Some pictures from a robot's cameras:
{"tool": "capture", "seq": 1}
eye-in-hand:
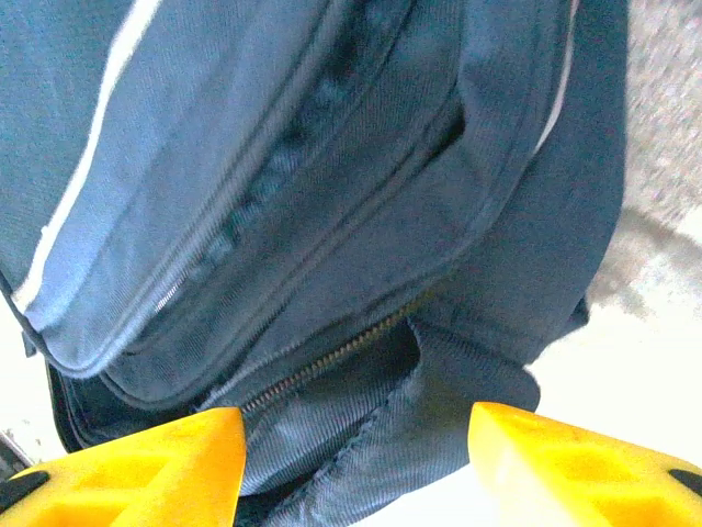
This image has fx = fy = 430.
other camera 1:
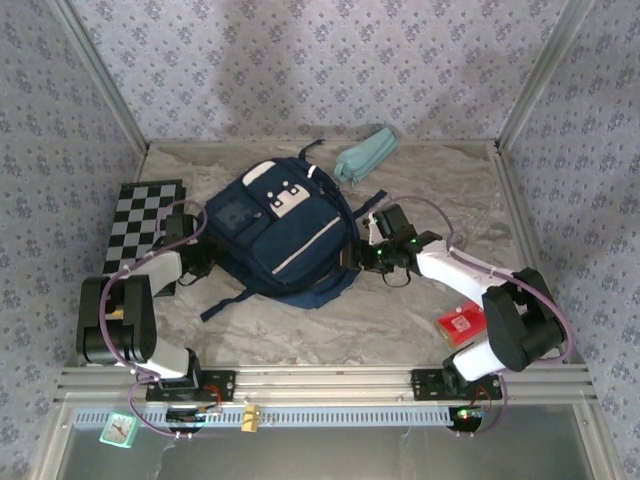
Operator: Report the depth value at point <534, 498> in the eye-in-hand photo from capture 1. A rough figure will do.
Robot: 63 millimeters
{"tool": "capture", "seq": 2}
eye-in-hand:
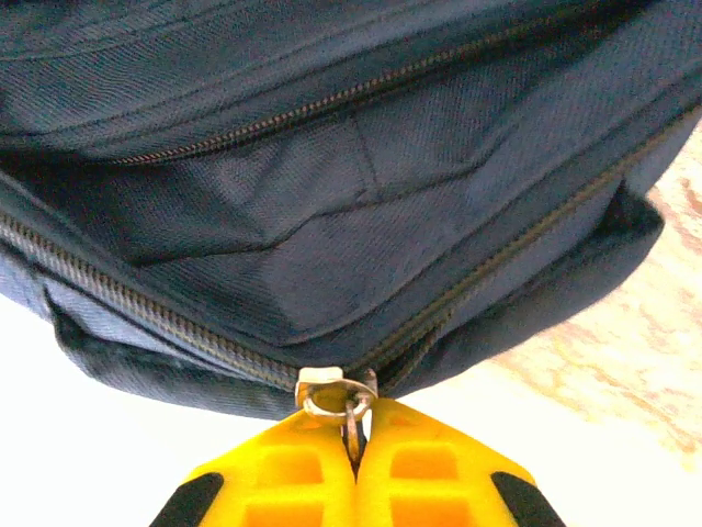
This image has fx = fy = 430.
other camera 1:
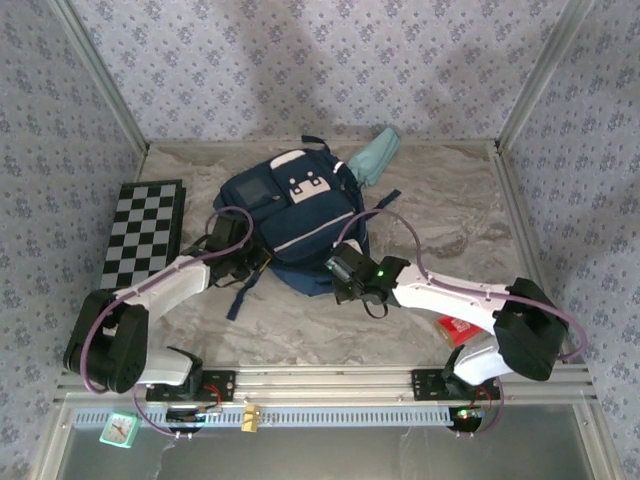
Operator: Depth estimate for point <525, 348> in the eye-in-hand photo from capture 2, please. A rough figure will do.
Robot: 160 millimeters
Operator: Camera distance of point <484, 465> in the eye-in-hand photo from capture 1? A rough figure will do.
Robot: 85 millimeters
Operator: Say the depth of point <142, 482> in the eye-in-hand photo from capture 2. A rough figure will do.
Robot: 168 millimeters
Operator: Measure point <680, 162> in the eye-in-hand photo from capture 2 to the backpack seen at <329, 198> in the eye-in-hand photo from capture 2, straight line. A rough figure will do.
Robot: 132 millimeters
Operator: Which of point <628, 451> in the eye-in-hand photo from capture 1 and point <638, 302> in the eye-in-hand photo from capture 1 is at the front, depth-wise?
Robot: Point <628, 451> in the eye-in-hand photo from capture 1
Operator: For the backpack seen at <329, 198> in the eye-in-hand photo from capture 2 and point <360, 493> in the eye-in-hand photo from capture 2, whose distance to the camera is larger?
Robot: The backpack seen at <329, 198> in the eye-in-hand photo from capture 2
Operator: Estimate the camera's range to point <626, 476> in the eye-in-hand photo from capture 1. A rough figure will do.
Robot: 63 millimeters
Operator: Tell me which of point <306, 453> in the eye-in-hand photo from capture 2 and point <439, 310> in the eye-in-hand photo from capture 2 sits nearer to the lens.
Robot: Point <306, 453> in the eye-in-hand photo from capture 2
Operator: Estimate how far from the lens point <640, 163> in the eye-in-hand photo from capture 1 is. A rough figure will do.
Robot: 118 millimeters
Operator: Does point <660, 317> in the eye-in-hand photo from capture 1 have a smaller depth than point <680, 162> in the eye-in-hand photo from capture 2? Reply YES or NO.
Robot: YES
